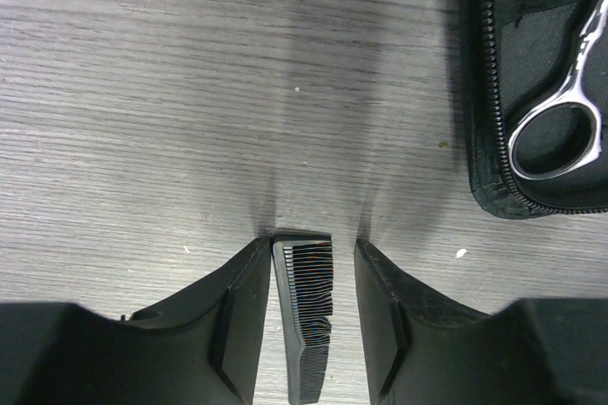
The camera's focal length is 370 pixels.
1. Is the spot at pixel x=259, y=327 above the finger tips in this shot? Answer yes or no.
no
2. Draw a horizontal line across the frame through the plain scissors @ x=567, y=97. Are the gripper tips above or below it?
below
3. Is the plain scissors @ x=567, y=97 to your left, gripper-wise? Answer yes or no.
no
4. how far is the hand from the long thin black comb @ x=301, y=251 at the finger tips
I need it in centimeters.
0.4 centimeters
